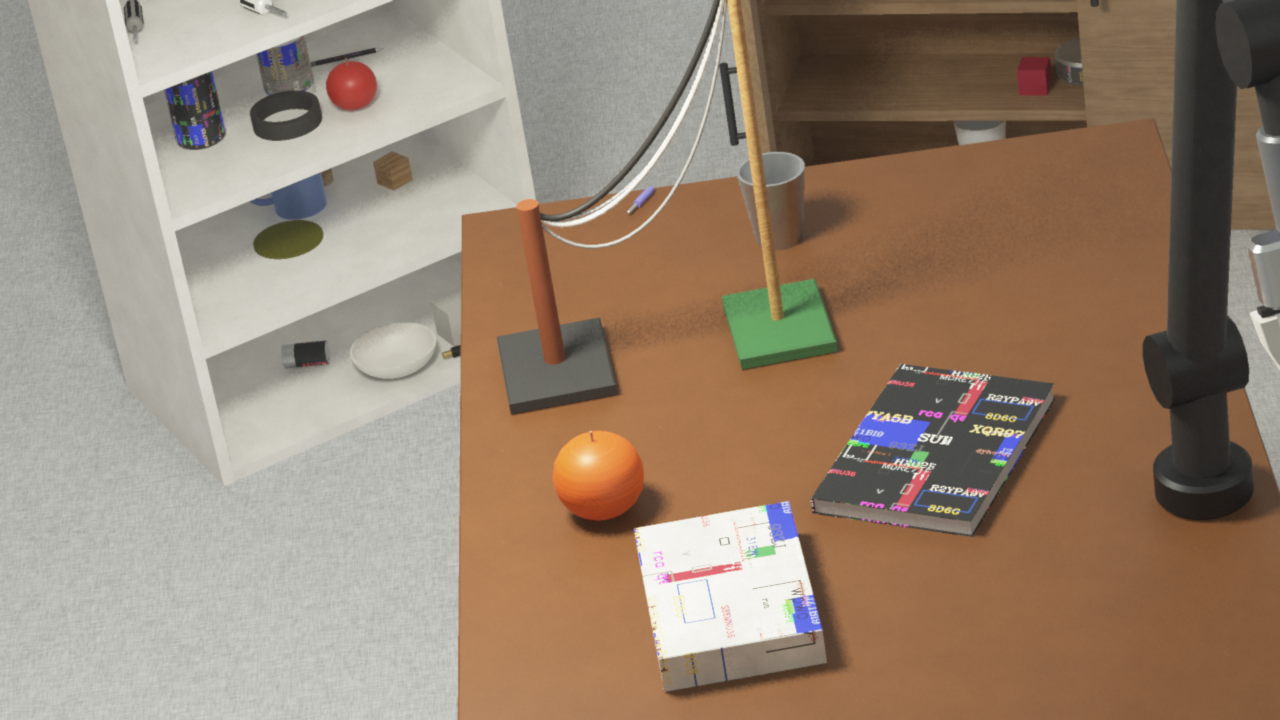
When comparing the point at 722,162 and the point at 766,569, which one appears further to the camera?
the point at 722,162

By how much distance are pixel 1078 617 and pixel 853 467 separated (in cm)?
29.4

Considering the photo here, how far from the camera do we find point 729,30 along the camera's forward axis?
562.7cm

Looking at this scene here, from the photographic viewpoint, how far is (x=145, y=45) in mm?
4512

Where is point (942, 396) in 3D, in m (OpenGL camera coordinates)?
(0.278, -0.034, -3.294)

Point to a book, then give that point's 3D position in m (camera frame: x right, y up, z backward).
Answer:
(934, 450), at (0.265, -0.081, -3.222)

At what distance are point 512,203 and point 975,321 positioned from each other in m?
1.50

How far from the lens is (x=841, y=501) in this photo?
125.00 inches

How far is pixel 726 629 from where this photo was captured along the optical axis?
9.871ft

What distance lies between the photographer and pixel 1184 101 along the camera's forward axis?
9.337 ft

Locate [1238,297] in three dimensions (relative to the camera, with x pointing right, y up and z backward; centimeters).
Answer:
(79.7, 8.3, -477.4)

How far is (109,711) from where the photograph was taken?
434.5 cm

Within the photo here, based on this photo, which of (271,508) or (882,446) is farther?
(271,508)

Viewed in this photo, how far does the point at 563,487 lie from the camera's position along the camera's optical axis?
3.20 m

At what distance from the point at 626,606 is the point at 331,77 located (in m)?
1.71

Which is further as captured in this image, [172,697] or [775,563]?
[172,697]

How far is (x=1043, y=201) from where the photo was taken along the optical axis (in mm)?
3597

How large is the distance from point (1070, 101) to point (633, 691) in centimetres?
208.7
